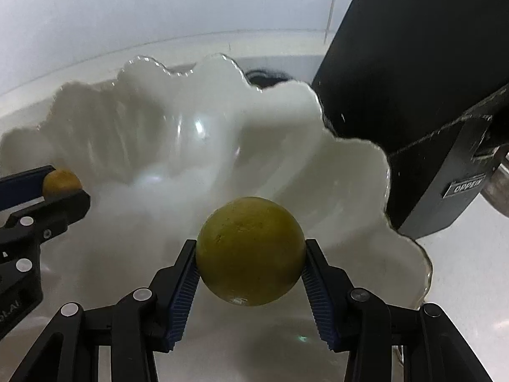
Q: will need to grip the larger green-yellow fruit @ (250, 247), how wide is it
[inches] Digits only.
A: 1.7
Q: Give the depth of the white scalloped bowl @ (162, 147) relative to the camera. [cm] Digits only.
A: 18.8
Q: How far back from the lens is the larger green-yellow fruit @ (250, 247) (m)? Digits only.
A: 0.092
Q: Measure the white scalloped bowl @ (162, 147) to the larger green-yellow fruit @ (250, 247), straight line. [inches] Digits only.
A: 5.0
